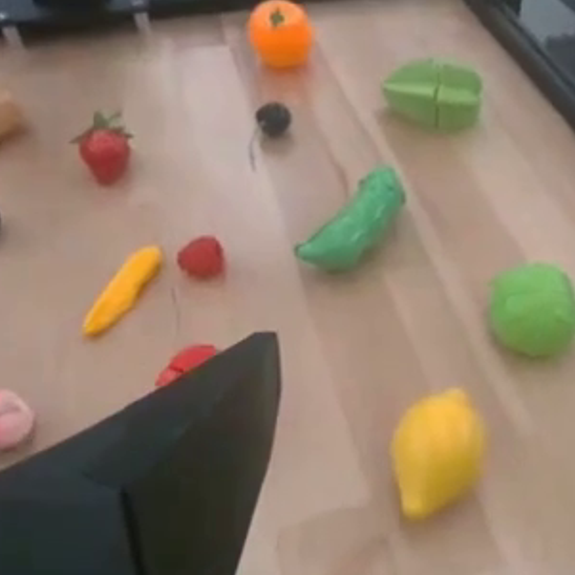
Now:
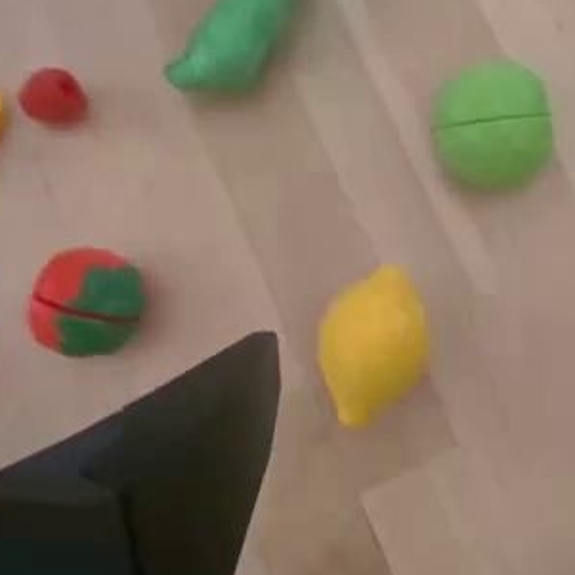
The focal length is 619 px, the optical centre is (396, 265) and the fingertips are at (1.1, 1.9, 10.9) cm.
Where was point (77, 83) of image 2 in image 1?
[223, 250]
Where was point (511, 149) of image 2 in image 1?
[548, 317]
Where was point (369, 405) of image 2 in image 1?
[432, 496]
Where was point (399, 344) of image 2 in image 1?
[462, 445]
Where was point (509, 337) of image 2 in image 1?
[545, 471]
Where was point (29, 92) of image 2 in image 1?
[188, 250]
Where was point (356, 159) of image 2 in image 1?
[423, 326]
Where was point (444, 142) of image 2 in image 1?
[495, 313]
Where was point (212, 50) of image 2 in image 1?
[331, 238]
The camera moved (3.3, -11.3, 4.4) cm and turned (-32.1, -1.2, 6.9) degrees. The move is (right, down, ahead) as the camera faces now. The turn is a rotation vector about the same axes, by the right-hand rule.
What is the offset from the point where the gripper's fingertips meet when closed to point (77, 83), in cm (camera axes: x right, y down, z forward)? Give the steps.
Same point in image 1: (223, 250)
Lens distortion: small
Corrected for the turn = (223, 250) rotated by (32.1, 1.2, -6.9) degrees = (182, -115)
Shift in y = -115 - 83 = -198 px
Pixels from centre = -115 - 265 = -380 px
Depth = (focal length * move down - pixels from centre * move ahead) / shift = (619 * (-11.3) - (-380) * 4.4) / (-198) = (-6994.7 - (-1672)) / (-198) = -5322.7 / (-198) = 26.9 cm
Right of the camera ≈ -14.0 cm
Down from the camera ≈ -8.0 cm
Offset = (right, down, depth) - fingertips = (-14.0, -8.0, 26.9) - (1.1, 1.9, 10.9) = (-15.1, -9.9, 16.0) cm
Would the fingertips close on that exact spot? no
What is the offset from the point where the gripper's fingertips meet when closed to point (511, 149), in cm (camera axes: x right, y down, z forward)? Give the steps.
Same point in image 1: (548, 317)
Lens distortion: small
Corrected for the turn = (548, 317) rotated by (32.1, 1.2, -6.9) degrees = (566, -78)
Shift in y = -78 - 149 = -227 px
Pixels from centre = -78 - 265 = -343 px
Depth = (focal length * move down - pixels from centre * move ahead) / shift = (619 * (-11.3) - (-343) * 4.4) / (-227) = (-6994.7 - (-1509.2)) / (-227) = -5485.5 / (-227) = 24.2 cm
Right of the camera = (x - centre x) * depth / focal length = (511 - 396) * 24.2 / 619 = 4.5 cm
Down from the camera = (y - centre y) * depth / focal length = (149 - 265) * 24.2 / 619 = -4.5 cm
Offset = (right, down, depth) - fingertips = (4.5, -4.5, 24.2) - (1.1, 1.9, 10.9) = (3.4, -6.4, 13.3) cm
Would the fingertips close on that exact spot? no
